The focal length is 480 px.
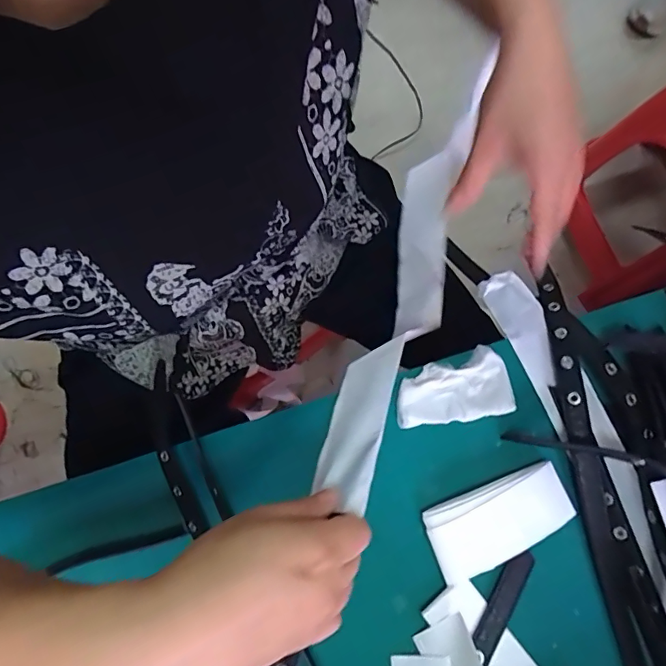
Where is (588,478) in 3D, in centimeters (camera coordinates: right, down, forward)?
(21.2, 12.1, 39.7)

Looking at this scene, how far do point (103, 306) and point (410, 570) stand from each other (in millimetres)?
309

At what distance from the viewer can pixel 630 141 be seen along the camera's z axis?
1.016 meters

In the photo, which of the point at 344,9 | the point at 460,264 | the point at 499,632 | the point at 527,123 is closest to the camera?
the point at 344,9

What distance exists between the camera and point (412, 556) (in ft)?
1.281

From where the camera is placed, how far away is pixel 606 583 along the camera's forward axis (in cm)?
38.9

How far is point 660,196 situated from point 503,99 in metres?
1.278

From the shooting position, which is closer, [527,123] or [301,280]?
[527,123]

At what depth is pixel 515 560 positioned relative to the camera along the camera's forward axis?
39.2 centimetres

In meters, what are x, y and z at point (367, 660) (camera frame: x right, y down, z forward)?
(0.027, 0.259, 0.377)

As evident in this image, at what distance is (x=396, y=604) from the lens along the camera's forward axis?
15.24 inches

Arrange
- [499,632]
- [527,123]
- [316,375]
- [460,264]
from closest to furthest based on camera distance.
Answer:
[527,123]
[499,632]
[460,264]
[316,375]

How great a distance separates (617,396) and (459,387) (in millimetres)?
129

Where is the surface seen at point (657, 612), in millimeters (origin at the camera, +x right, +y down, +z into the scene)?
(257, 221, 378)

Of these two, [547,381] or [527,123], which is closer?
[527,123]

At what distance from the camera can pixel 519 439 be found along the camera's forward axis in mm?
410

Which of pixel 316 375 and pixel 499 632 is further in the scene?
pixel 316 375

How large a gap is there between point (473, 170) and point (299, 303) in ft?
0.795

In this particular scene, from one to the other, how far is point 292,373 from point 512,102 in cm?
82.9

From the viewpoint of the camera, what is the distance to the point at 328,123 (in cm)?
26.6

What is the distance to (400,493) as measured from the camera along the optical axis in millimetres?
403

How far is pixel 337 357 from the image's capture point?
3.745ft

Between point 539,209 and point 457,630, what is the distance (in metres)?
0.323
